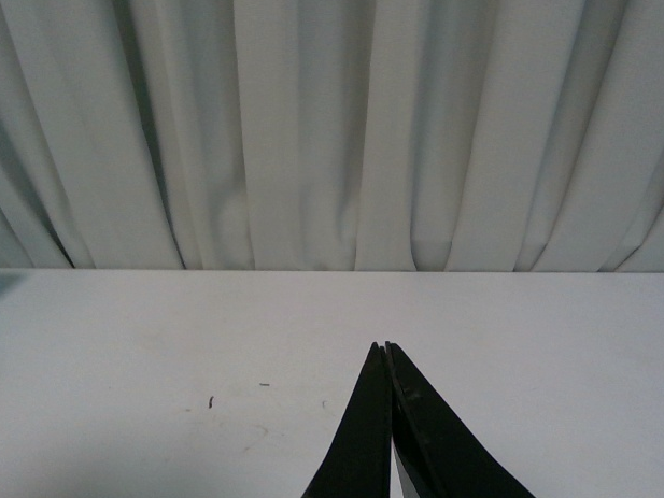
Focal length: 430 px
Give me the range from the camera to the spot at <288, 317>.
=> I'd say 530 millimetres.
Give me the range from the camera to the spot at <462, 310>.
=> I'd say 540 millimetres.
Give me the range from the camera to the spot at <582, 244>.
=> I'd say 567 millimetres.
